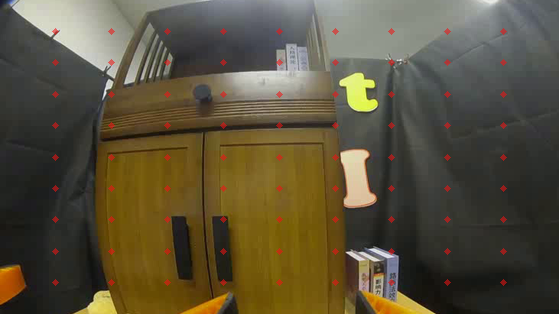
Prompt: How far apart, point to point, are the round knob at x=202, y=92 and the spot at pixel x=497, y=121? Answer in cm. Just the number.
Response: 88.4

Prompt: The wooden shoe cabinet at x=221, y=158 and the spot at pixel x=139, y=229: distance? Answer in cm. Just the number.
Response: 25.2

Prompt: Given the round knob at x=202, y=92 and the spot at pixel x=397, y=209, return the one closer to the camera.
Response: round knob at x=202, y=92

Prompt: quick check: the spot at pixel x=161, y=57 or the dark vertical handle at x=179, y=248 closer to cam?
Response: dark vertical handle at x=179, y=248

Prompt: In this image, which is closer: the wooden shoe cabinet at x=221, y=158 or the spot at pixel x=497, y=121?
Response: wooden shoe cabinet at x=221, y=158

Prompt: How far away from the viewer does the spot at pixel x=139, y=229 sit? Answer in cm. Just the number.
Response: 44.4

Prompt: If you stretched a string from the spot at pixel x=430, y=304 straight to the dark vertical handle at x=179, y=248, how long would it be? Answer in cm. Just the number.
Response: 97.8

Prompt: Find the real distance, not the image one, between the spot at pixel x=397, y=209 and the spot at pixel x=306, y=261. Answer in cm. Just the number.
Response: 81.9

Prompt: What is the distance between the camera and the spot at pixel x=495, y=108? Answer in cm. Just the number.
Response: 58.3

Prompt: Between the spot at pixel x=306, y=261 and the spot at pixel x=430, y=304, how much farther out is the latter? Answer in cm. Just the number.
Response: 24.4

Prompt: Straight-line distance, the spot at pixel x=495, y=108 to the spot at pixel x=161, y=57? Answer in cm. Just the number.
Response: 121.3

